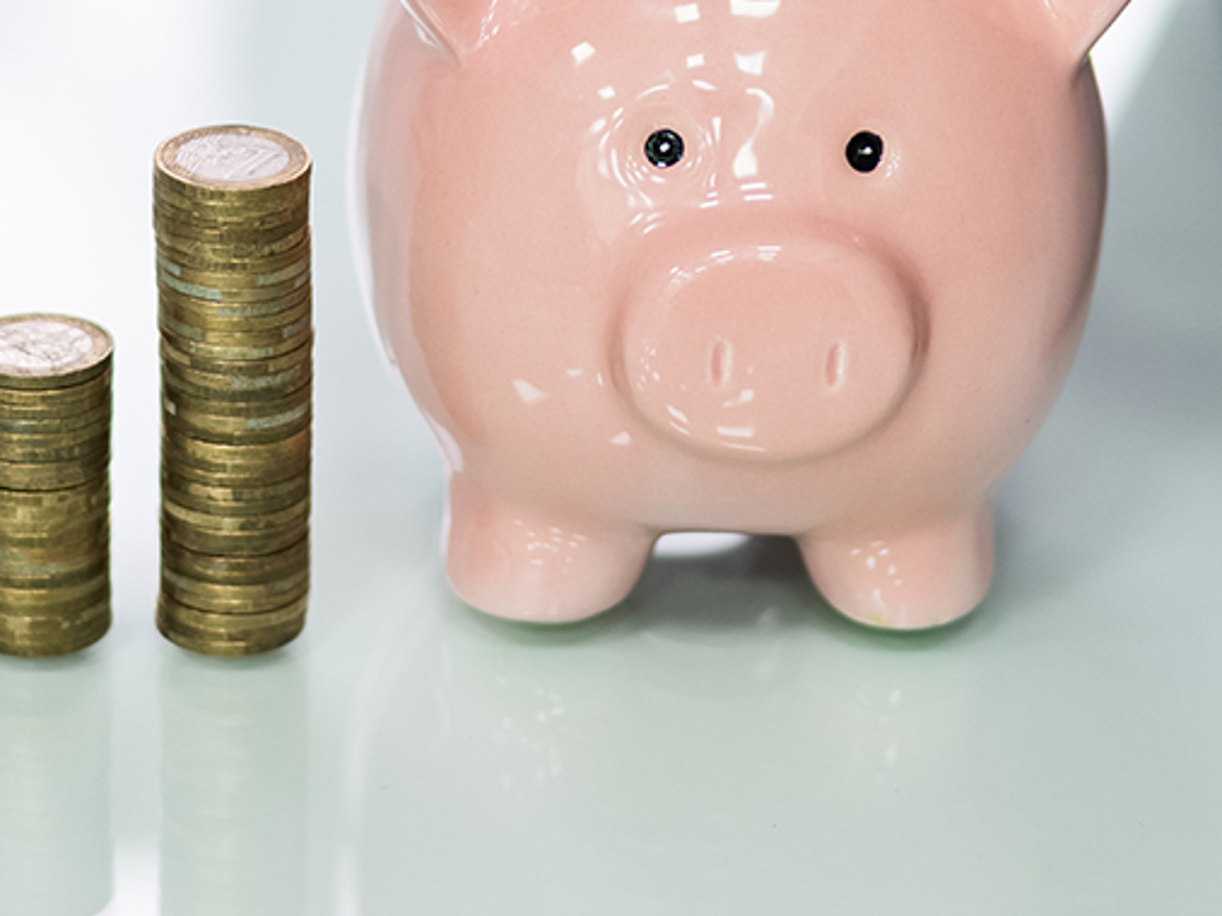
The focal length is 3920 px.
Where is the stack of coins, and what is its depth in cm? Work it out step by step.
Location: (235, 384)
Edges: (235, 128), (235, 652)
Apparent span = 652 - 128 = 524 px
True span ≈ 7.9 cm
Depth = focal length × true span / apparent span = 3920 × 7.9 / 524 = 59.1 cm
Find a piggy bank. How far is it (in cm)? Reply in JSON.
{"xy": [743, 167], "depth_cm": 57.8}
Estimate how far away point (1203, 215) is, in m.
0.79
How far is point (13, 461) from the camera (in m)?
0.60
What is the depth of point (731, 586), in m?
0.64
